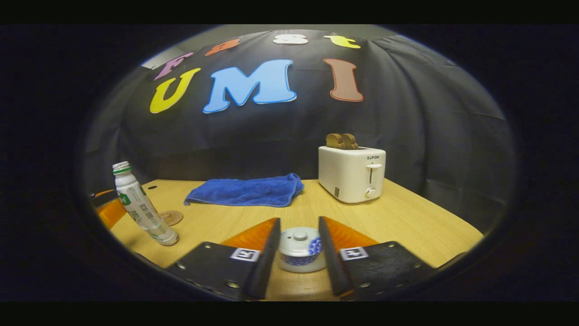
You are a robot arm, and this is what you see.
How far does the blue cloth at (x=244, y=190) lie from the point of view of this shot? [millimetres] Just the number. 363
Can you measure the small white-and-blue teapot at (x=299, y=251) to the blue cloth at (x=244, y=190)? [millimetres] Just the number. 285
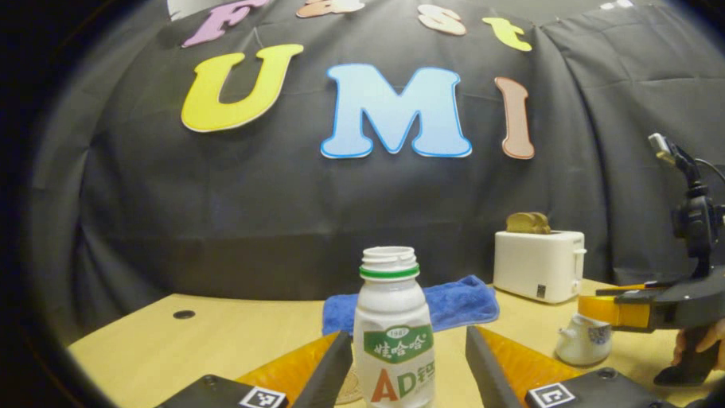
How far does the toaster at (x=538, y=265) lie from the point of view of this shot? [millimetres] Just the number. 442
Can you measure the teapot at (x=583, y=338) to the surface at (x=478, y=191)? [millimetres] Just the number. 484
